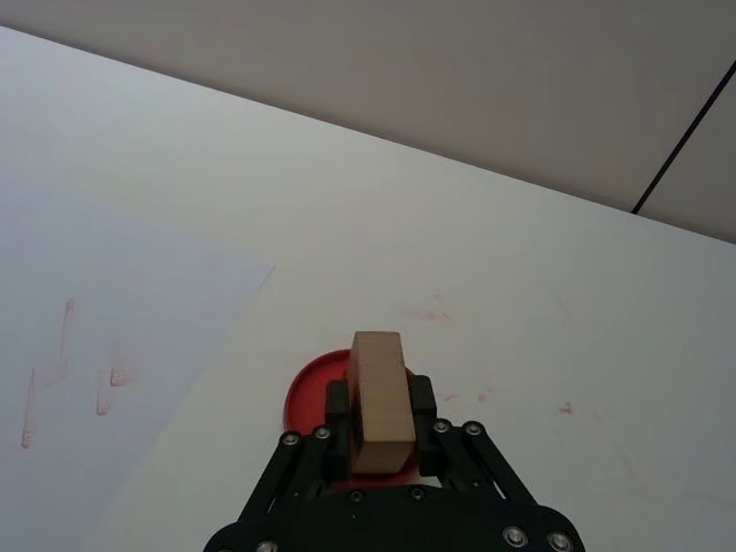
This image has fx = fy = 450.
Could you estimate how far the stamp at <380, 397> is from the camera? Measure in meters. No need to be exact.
0.16
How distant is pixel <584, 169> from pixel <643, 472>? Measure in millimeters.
239
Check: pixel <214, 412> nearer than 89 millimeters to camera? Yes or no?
No.
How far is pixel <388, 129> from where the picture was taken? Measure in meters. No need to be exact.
0.40
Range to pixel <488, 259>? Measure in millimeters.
311
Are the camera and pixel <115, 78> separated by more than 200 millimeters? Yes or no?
Yes.
